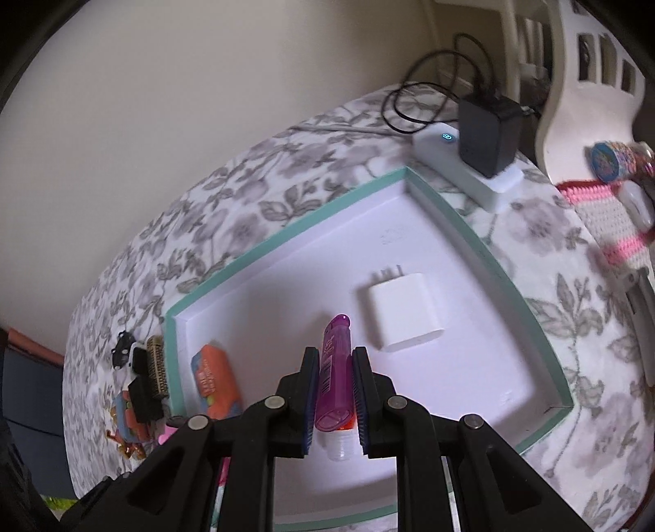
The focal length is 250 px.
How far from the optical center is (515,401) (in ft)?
0.401

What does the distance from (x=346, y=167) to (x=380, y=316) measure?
189 mm

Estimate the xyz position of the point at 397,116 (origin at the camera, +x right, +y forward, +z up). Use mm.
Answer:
(91, 281, 239)

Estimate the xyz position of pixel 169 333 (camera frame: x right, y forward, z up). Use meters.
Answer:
(-0.173, 0.225, -0.048)

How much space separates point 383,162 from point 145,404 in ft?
1.254

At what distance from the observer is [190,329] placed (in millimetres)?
247

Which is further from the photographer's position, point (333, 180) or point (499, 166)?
point (333, 180)

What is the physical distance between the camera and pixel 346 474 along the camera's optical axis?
0.465ft

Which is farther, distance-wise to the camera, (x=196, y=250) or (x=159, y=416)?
(x=196, y=250)

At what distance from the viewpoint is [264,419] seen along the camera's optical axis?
68 millimetres

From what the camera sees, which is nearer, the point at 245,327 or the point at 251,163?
the point at 245,327

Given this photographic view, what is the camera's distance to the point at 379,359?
0.555 feet

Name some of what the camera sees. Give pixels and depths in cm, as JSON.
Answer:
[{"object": "white charger", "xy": [403, 324], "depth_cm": 14.7}, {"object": "purple lighter", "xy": [333, 368], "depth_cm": 11.2}]

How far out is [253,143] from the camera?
1.242 ft

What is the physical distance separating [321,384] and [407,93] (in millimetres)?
428

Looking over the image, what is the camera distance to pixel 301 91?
32.7 centimetres

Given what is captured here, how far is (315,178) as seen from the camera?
26.8cm

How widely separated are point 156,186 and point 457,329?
54.1 centimetres
